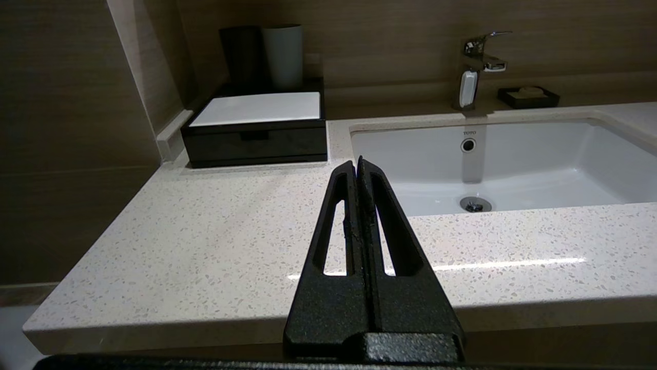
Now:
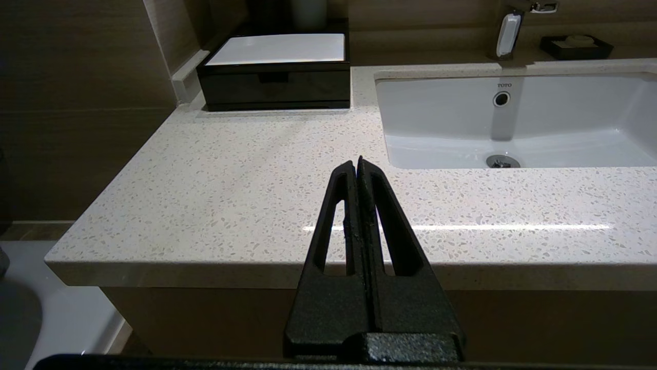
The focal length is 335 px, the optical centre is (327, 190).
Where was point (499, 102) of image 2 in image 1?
[466, 148]
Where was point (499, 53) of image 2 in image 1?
[462, 104]
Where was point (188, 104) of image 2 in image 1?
[171, 162]
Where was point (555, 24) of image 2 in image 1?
[508, 77]
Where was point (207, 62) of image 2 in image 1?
[191, 123]
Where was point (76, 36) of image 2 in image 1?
[64, 103]
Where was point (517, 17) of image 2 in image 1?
[474, 74]
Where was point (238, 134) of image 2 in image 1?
[221, 190]
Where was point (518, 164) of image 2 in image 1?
[490, 205]
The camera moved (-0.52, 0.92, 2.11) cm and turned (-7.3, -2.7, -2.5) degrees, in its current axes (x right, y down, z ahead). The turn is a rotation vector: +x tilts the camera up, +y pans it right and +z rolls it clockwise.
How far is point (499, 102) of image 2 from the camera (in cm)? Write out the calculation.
In image 1: (466, 148)
Lens distortion: small
Corrected for the turn = (466, 148) rotated by (7.3, 2.7, 2.5) degrees = (491, 109)
Shift in x = 491 - 499 = -8 px, too small to triangulate
Estimated depth ~ 61.9 cm
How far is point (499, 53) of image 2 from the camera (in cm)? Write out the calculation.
In image 1: (462, 104)
Lens distortion: small
Corrected for the turn = (462, 104) rotated by (7.3, 2.7, 2.5) degrees = (492, 61)
Shift in y = 61 - 53 = 8 px, too small to triangulate
Estimated depth ~ 61.1 cm
